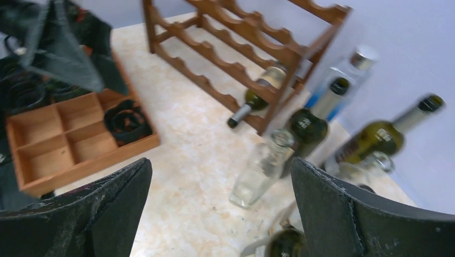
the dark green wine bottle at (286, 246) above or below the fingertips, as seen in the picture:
Below
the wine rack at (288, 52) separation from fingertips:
32.0 cm
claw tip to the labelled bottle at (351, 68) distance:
30.6 cm
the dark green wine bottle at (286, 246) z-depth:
28.2 cm
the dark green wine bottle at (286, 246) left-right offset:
Right: 7.6 cm
